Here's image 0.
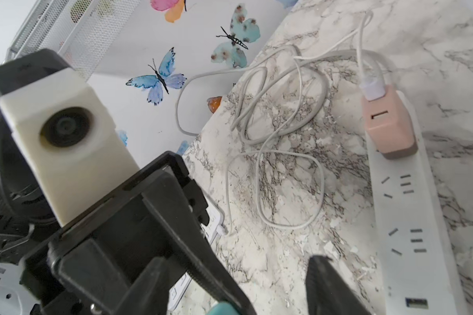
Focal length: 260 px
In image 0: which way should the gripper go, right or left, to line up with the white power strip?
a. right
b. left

a

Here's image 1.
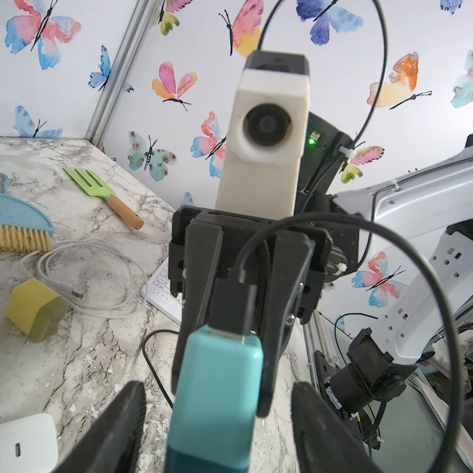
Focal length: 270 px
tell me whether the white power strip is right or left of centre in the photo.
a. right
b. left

b

